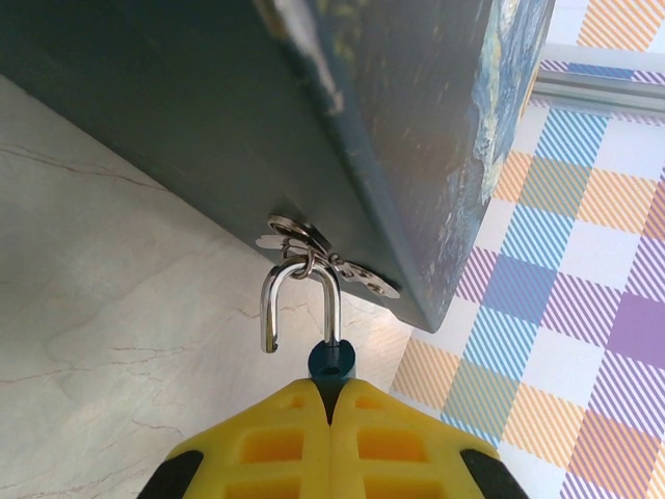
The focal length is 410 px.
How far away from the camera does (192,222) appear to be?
0.424 feet

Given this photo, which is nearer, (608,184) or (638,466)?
(638,466)

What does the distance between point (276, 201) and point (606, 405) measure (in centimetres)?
66.1

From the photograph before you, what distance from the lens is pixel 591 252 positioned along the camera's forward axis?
23.97 inches

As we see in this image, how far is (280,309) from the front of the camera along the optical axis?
201mm

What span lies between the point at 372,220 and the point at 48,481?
0.386 feet

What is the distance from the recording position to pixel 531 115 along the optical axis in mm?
690

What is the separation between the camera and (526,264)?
63.4 cm

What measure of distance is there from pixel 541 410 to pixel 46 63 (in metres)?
0.676

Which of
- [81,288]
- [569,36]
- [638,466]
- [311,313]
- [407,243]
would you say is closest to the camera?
[407,243]

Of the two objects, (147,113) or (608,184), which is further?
(608,184)

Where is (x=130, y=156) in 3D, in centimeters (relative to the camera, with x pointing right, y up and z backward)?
(-4.4, 2.1, -9.1)

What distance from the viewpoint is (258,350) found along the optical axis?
0.195m

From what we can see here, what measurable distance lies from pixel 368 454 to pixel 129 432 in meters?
0.099

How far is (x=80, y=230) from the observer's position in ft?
0.316

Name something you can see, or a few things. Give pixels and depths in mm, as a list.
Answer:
- hasp [322,260]: 98 mm
- padlock [329,363]: 92 mm

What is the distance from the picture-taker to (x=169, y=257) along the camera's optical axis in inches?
4.92

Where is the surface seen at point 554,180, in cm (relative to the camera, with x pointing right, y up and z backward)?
(36.7, 11.4, -65.2)
